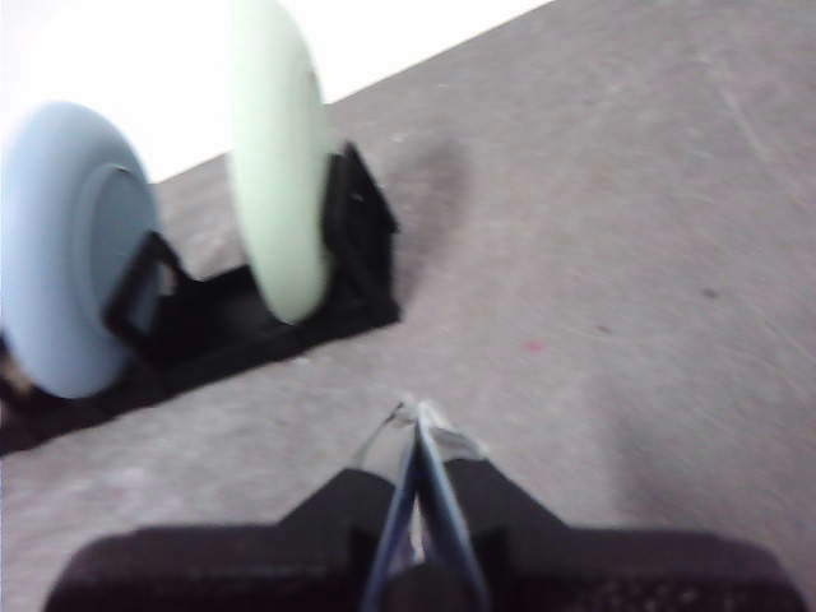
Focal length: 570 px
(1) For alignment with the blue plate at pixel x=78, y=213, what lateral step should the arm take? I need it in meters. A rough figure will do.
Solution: Left: 0.20 m.
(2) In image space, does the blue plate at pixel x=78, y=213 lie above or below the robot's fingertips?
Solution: Above.
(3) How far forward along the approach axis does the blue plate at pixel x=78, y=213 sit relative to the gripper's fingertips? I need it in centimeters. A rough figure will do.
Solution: About 22 cm.
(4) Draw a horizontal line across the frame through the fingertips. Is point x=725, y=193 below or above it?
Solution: Above.
